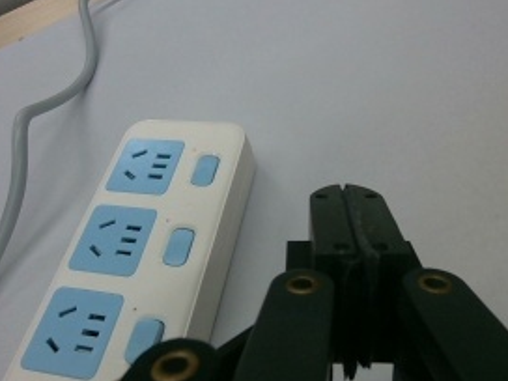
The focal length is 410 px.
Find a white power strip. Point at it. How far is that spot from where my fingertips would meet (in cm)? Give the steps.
Where the fingertips would meet: at (344, 217), depth ≈ 11.4 cm
White power strip: at (135, 288), depth ≈ 17.6 cm
Forward = object depth - fingertip depth = 17.6 - 11.4 = 6.2 cm
Right of the fingertips ≈ -8.6 cm
Down from the fingertips ≈ 3.5 cm
Distance = sqrt(forward^2 + right^2 + down^2) = sqrt(6.2^2 + (-8.6)^2 + 3.5^2) = 11.2 cm
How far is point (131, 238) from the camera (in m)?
0.188
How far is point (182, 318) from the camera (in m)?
0.167
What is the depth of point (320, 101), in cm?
26.2
